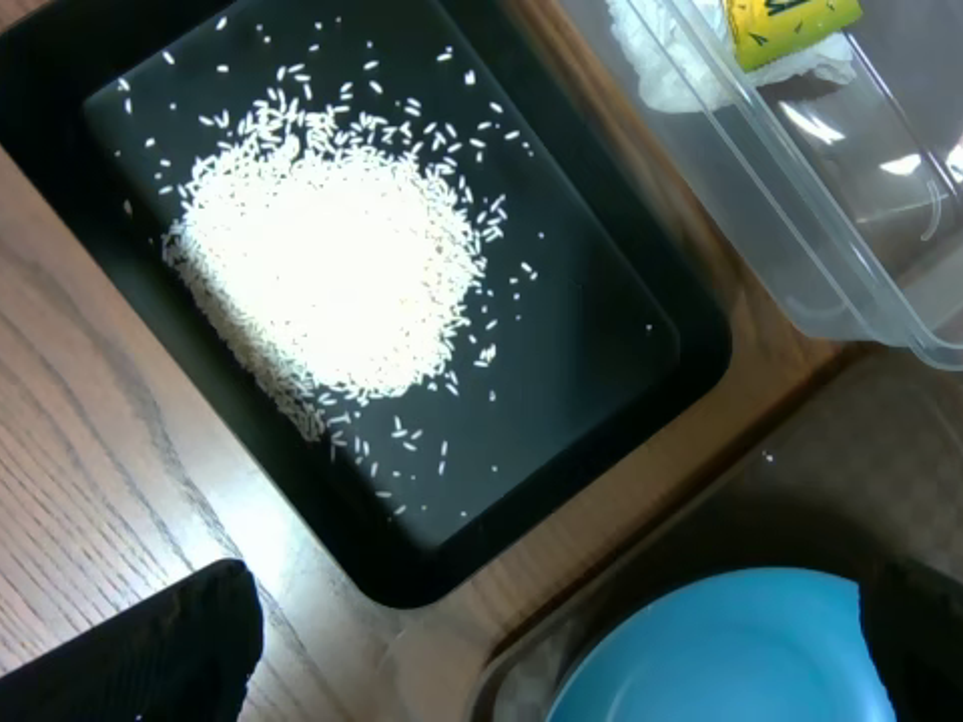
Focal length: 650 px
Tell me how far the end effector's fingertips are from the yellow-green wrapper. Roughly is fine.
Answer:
10 inches
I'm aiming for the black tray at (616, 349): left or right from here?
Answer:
right
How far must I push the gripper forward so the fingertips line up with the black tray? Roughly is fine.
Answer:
8 inches
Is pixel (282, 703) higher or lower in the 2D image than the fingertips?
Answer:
lower
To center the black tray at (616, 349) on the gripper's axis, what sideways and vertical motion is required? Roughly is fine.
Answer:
right by 1 inch; down by 2 inches
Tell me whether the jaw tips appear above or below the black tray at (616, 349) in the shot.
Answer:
below
